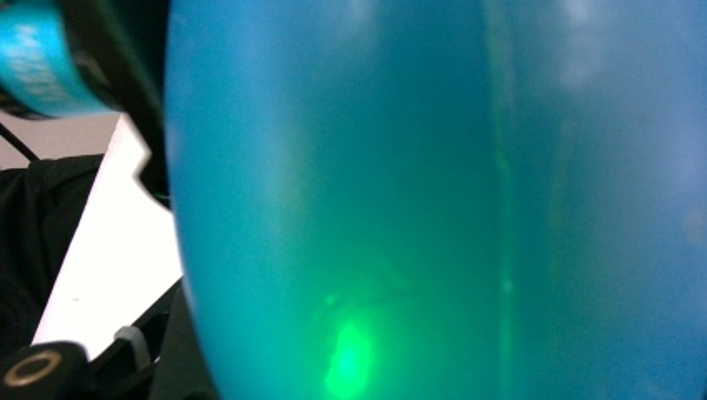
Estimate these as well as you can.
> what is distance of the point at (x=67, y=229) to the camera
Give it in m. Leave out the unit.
0.326
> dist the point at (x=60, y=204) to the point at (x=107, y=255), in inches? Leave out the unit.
6.9
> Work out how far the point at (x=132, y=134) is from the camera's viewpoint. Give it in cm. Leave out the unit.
26.4
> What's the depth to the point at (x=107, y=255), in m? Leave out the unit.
0.218
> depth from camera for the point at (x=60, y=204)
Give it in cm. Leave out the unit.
33.6
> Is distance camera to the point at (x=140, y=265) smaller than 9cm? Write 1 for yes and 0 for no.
0
